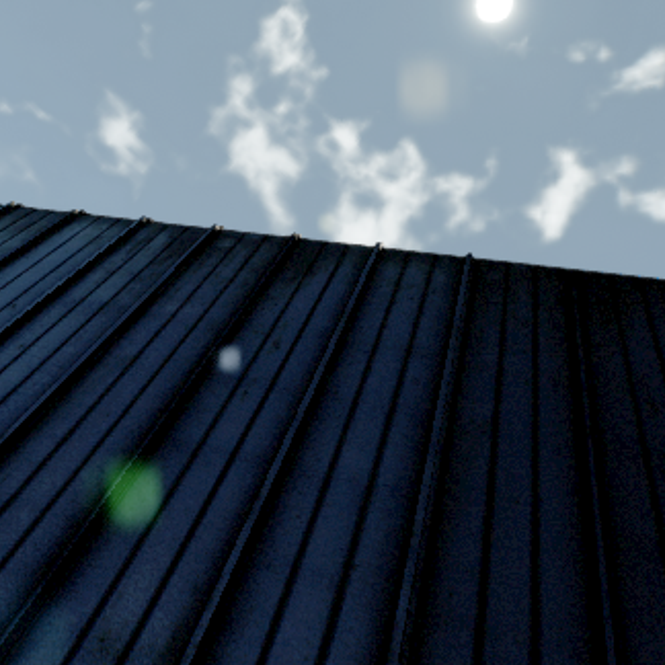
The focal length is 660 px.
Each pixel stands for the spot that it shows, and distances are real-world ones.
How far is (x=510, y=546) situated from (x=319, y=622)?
1.81m

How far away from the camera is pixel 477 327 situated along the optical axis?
8.85 m

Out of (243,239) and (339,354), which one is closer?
(339,354)

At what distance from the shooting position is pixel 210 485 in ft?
21.2

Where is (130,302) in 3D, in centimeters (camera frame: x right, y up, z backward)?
(-295, 44, -931)

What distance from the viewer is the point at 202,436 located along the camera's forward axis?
23.1ft

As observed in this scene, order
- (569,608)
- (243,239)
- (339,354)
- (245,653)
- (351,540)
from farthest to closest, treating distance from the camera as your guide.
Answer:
(243,239) > (339,354) > (351,540) > (569,608) > (245,653)

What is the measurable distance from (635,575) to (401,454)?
2.23m

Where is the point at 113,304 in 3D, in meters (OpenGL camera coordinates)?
(-3.17, 0.41, -9.25)

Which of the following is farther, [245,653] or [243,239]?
[243,239]

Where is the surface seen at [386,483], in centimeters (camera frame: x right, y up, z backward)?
(50, -144, -655)

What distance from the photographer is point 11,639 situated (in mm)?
5083

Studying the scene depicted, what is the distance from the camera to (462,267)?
10237 mm

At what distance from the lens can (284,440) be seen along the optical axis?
22.5 feet

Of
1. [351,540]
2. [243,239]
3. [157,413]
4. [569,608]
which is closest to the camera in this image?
[569,608]

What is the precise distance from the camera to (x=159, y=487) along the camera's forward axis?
21.1 ft

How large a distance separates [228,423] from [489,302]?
13.8 ft

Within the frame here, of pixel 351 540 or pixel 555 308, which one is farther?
pixel 555 308

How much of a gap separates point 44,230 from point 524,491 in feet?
29.1

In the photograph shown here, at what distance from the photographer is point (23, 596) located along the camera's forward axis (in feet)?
17.8

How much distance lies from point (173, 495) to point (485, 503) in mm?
2943

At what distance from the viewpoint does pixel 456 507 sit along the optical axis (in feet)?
20.7

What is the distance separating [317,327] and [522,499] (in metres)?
3.50
